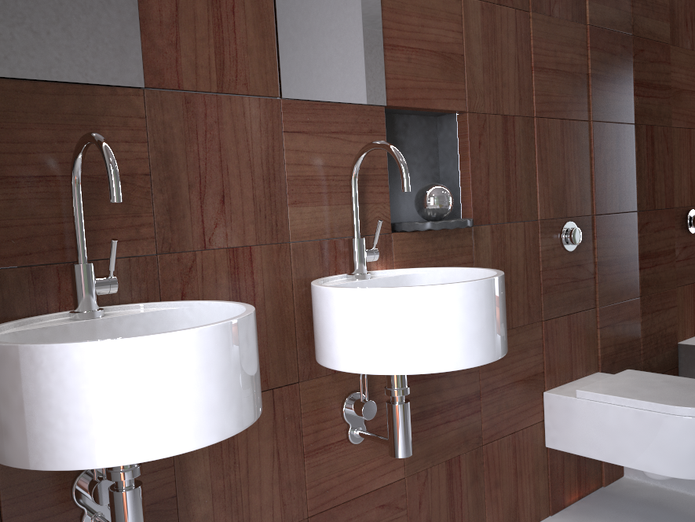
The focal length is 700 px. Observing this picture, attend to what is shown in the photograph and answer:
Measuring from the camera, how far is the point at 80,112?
1258 mm

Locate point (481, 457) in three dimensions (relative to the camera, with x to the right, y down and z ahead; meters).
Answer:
(0.39, 0.57, 2.00)

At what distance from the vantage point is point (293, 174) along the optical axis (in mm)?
1561

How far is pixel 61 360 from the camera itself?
0.90 m

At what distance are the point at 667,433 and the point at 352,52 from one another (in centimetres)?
132

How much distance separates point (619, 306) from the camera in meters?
2.47

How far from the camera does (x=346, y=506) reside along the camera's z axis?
1.68m

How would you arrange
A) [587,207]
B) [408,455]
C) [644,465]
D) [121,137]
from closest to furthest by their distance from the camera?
[121,137]
[408,455]
[644,465]
[587,207]

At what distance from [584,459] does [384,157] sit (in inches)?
52.1

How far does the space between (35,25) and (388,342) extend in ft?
2.74

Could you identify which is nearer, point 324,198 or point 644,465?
point 324,198

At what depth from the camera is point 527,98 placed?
2121mm

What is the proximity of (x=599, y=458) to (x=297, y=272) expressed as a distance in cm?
114

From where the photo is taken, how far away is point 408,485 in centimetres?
181

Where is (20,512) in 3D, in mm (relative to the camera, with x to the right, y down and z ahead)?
(-561, 430, 1200)

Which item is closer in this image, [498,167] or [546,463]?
[498,167]

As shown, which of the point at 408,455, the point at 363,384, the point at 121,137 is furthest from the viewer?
the point at 363,384

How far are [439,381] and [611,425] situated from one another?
1.84ft

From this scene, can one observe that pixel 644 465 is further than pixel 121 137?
Yes

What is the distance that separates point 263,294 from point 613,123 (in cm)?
154

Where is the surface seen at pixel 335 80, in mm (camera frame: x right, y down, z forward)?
(-27, -421, 1630)

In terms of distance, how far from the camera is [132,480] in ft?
3.78

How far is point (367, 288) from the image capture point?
51.9 inches
